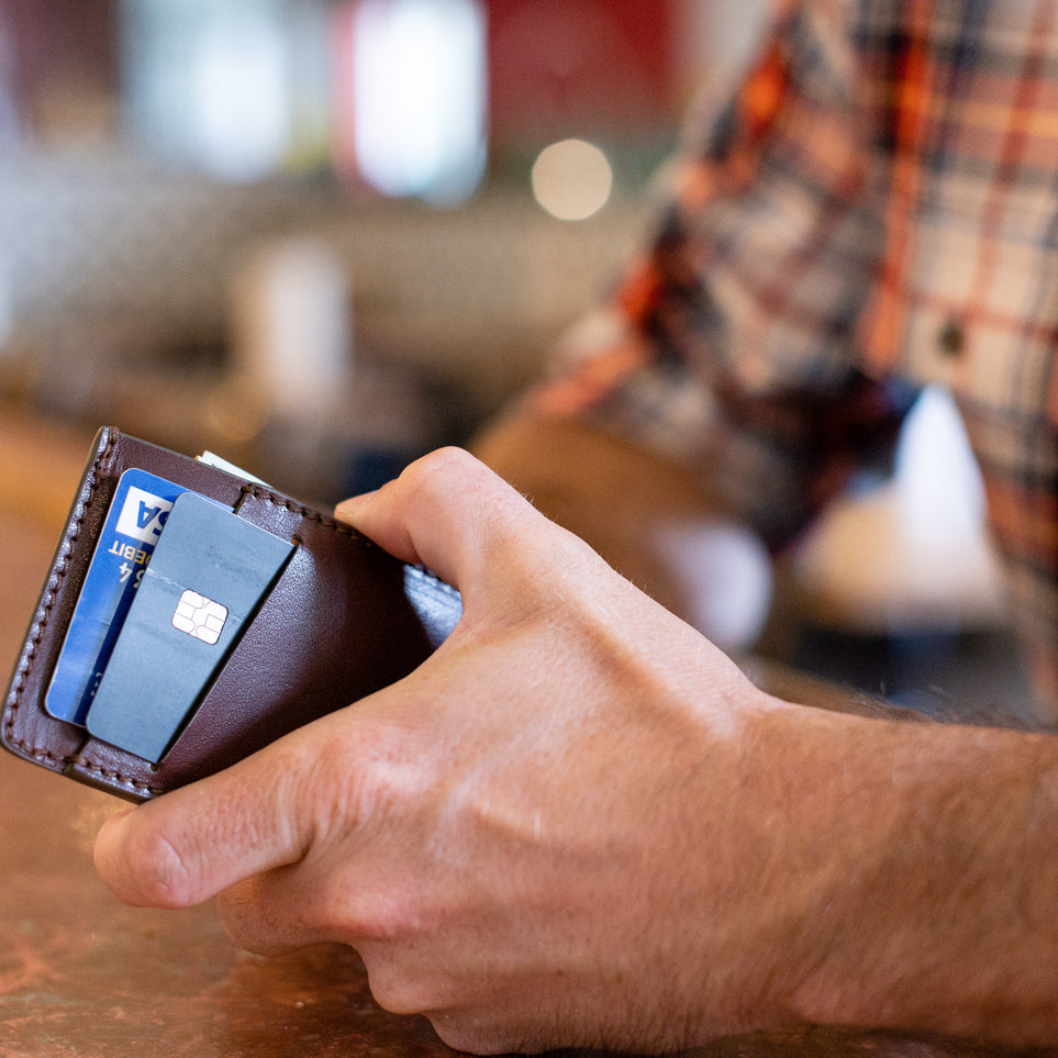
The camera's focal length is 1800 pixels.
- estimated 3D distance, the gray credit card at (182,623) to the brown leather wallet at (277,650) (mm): 20
